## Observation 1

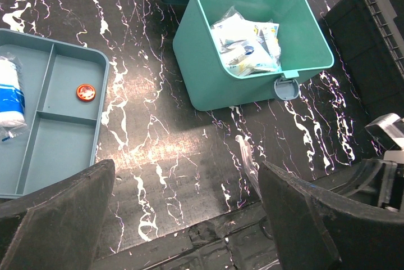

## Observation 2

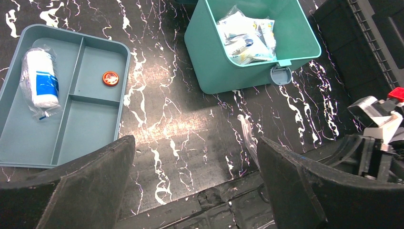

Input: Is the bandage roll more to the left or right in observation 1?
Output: Left.
